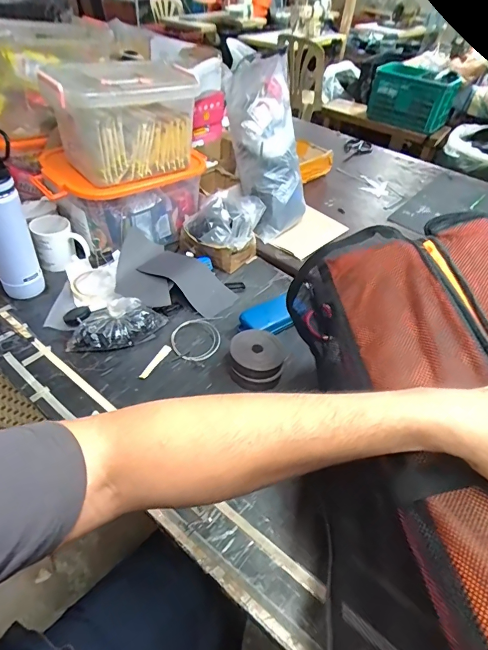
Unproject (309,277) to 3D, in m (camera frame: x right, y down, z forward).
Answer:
(0.094, -0.067, 0.558)

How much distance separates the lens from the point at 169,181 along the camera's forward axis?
871mm

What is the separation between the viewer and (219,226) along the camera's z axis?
0.884 m

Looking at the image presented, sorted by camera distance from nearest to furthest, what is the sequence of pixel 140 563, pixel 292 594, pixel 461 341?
pixel 461 341 < pixel 292 594 < pixel 140 563

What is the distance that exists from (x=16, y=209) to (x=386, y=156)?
1.295 metres

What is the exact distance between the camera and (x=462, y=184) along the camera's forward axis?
4.408 ft

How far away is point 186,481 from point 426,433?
0.173 meters

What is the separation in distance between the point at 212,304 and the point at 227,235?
0.175 metres

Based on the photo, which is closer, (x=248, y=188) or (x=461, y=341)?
(x=461, y=341)

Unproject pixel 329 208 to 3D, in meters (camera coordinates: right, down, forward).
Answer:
(0.254, -0.345, 1.151)

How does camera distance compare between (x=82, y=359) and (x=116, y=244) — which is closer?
(x=82, y=359)

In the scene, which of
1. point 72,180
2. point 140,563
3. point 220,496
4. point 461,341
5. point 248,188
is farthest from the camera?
point 248,188

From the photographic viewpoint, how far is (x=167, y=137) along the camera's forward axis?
2.588ft

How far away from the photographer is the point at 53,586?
1.102m

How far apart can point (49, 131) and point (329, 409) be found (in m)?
0.911

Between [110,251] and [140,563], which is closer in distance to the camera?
[140,563]

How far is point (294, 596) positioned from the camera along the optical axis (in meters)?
0.471

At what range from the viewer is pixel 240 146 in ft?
3.236

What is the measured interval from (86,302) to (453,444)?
0.708m

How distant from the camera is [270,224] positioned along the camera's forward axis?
3.292 ft

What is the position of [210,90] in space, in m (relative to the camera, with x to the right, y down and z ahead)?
(-0.094, -0.668, 1.109)

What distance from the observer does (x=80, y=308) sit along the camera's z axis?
77.4 centimetres

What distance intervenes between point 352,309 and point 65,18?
820mm
